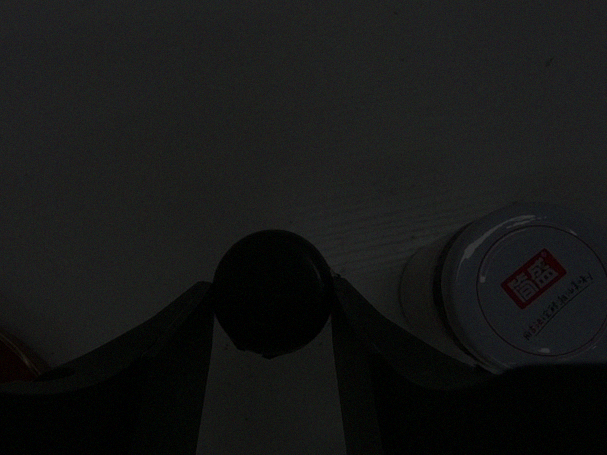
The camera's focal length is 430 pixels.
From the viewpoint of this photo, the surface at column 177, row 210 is 25.5 centimetres away.
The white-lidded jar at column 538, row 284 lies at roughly 14.9 centimetres from the camera.
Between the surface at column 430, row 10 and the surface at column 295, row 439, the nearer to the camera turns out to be the surface at column 295, row 439.
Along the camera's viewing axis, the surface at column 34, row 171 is 26.3 centimetres out.
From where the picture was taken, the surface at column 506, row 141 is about 25.7 centimetres away.
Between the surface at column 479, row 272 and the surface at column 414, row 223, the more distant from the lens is the surface at column 414, row 223.
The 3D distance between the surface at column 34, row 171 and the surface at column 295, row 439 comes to 22.4 centimetres.
